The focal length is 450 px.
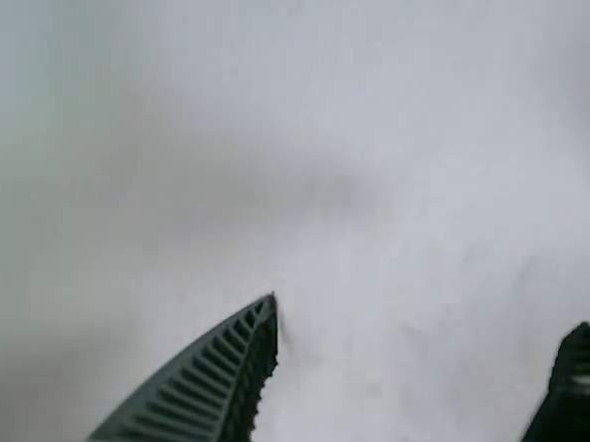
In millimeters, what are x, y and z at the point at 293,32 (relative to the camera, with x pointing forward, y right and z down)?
(177, -1, -73)

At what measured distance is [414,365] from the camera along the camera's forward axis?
0.172 m

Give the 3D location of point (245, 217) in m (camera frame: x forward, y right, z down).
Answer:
(0.171, -0.019, -0.002)

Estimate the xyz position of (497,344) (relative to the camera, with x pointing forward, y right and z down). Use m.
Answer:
(0.173, 0.076, 0.047)

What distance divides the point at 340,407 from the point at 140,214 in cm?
10.4

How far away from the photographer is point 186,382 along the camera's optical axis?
0.091 meters

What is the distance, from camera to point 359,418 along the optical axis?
17.0 cm

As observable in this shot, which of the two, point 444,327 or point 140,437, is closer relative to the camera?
point 140,437

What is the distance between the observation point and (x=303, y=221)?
0.172m

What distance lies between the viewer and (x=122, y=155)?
172 millimetres

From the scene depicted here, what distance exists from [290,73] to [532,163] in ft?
0.326

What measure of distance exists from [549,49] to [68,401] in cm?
22.5

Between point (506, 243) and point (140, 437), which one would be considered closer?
point (140, 437)

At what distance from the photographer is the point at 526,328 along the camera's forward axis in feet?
0.567

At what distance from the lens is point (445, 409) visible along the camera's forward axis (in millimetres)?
171

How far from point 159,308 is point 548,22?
0.186 metres

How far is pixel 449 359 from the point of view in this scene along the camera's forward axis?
17.2 centimetres

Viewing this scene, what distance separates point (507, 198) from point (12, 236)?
0.187 m

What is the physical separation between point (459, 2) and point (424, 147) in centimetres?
5.9

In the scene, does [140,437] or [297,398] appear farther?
[297,398]

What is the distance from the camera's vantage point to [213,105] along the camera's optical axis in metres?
0.174
